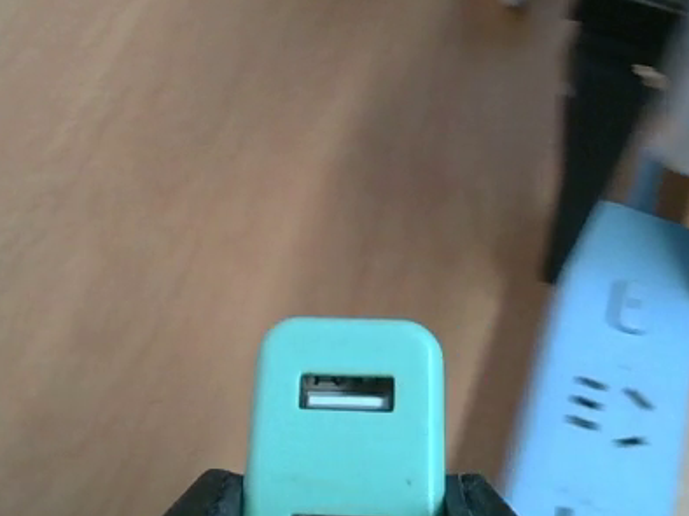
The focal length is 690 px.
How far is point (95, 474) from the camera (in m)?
0.213
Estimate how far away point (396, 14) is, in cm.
30.8
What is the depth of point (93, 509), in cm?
20.9
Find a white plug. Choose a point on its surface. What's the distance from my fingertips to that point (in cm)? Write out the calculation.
Where the fingertips would meet: at (343, 510), depth ≈ 9.5 cm
White plug: at (591, 478), depth ≈ 19.0 cm
Forward = object depth - fingertip depth = 19.0 - 9.5 = 9.5 cm
Right of the fingertips ≈ 7.0 cm
Down from the fingertips ≈ 2.5 cm
Total distance = sqrt(forward^2 + right^2 + down^2) = sqrt(9.5^2 + 7.0^2 + 2.5^2) = 12.1 cm
